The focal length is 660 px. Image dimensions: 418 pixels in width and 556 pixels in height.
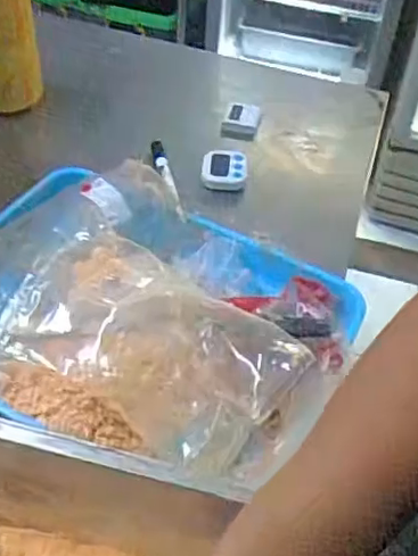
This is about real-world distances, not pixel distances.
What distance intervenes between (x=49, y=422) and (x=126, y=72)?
0.74 m

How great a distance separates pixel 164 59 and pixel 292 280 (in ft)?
2.05

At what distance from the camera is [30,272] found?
0.66m

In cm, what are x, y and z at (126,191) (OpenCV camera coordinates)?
(-9.1, -9.7, 73.3)

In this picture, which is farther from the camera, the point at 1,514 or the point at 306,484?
the point at 1,514

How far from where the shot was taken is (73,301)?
0.66 m

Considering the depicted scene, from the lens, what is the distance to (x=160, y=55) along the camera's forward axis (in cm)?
115.7

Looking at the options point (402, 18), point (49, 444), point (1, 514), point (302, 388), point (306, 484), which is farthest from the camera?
point (402, 18)

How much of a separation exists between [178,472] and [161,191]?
374 millimetres

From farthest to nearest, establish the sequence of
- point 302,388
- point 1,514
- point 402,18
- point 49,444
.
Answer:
point 402,18, point 302,388, point 1,514, point 49,444

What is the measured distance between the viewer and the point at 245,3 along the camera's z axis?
2098 millimetres

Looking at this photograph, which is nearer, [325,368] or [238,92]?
[325,368]

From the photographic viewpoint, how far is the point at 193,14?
2247mm

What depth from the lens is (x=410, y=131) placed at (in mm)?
2131

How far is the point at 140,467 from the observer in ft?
1.53

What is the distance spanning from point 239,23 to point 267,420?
1828 mm

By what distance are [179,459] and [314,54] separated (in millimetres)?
1878

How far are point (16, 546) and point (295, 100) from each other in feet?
3.36

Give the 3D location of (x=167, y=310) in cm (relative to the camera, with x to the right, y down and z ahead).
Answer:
(-3.8, 3.1, 62.9)

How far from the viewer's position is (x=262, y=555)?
40.7 centimetres

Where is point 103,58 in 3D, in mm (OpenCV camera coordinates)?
(-181, -376, 1108)

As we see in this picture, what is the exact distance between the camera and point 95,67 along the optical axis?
1105 millimetres

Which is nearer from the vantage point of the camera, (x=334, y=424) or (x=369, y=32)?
(x=334, y=424)
